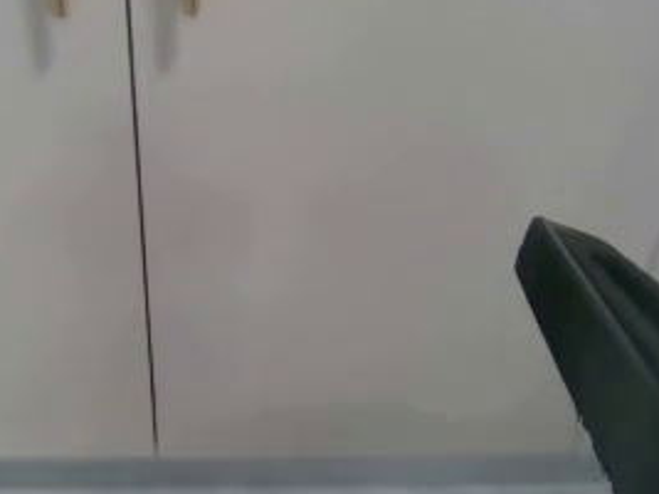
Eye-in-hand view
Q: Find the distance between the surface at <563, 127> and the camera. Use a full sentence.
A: The camera sees the surface at <563, 127> at a depth of 62.4 centimetres.
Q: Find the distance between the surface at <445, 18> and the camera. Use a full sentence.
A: The camera sees the surface at <445, 18> at a depth of 55.7 centimetres.
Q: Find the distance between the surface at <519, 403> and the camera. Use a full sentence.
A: The camera sees the surface at <519, 403> at a depth of 81.5 centimetres.
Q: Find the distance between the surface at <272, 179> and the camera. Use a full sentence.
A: The camera sees the surface at <272, 179> at a depth of 60.8 centimetres.
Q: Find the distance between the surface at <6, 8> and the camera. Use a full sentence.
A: The camera sees the surface at <6, 8> at a depth of 49.1 centimetres.
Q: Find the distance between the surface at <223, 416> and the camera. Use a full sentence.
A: The camera sees the surface at <223, 416> at a depth of 76.2 centimetres.
